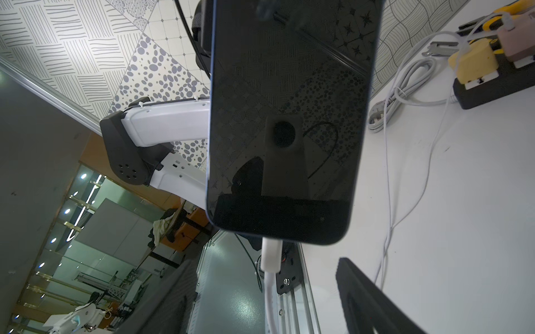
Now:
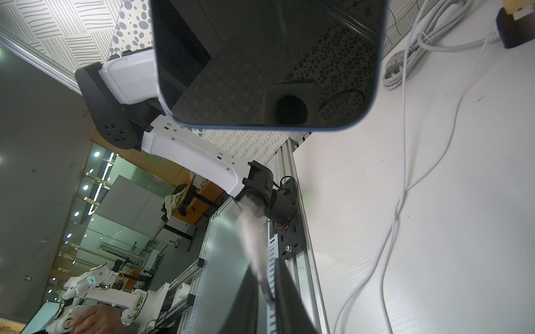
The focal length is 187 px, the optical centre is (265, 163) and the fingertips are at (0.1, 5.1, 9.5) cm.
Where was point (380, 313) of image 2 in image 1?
out of view
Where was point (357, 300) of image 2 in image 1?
out of view
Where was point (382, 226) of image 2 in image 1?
[373, 260]
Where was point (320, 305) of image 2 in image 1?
out of view
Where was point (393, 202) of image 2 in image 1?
[380, 239]
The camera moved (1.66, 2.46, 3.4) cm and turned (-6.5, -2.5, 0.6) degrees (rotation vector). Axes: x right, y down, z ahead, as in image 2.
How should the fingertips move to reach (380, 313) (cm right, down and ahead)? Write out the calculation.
Same point in image 1: out of view, so can't triangulate
Depth by eye ≈ 22.5 cm
Right of the camera ≈ 13.9 cm
Down from the camera ≈ 16.9 cm
Offset = (right, down, depth) − fingertips = (13.9, 16.9, 22.5) − (0.1, 5.1, 9.5) = (13.8, 11.8, 13.0) cm
Would the fingertips close on that exact spot? no
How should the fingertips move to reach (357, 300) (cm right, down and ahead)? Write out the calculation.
Same point in image 1: out of view, so can't triangulate
Depth by eye ≈ 25.2 cm
Right of the camera ≈ 12.5 cm
Down from the camera ≈ 17.2 cm
Offset = (right, down, depth) − fingertips = (12.5, 17.2, 25.2) − (0.1, 5.1, 9.5) = (12.4, 12.1, 15.7) cm
Would the fingertips close on that exact spot? no
